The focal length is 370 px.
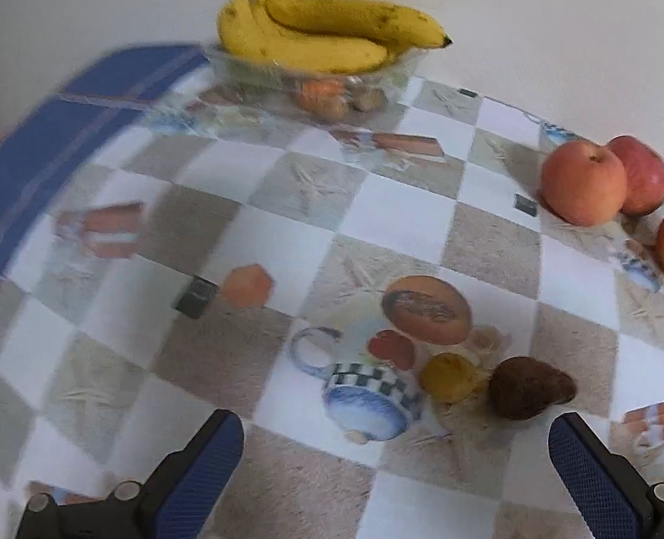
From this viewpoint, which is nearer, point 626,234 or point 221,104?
point 626,234

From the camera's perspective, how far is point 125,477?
146mm

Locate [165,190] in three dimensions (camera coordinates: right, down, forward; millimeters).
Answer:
(-125, -59, 251)

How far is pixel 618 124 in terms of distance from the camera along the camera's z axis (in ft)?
0.94

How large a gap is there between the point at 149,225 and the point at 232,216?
61mm

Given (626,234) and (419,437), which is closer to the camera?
(419,437)

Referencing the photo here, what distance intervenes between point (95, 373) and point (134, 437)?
0.05 meters

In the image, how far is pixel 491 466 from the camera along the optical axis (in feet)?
0.51

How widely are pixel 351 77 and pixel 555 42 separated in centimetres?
21.6

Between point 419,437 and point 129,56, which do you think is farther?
point 129,56

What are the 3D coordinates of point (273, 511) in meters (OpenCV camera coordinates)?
(-0.032, 0.110, 0.143)

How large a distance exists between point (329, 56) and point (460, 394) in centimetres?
25.8

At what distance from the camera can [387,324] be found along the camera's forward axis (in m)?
0.20

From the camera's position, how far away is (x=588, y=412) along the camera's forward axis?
164 mm

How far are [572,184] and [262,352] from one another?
23.5 cm

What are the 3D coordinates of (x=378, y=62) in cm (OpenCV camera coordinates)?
(3.1, -17.0, 26.5)

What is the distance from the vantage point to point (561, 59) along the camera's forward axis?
0.27 m

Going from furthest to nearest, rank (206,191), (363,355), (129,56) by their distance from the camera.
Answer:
(129,56) → (206,191) → (363,355)

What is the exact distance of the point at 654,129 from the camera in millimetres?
264

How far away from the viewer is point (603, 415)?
0.16 metres

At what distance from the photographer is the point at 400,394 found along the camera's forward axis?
17.6 cm

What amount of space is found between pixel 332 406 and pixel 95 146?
323 mm

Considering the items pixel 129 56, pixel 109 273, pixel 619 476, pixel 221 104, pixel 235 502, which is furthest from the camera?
pixel 129 56
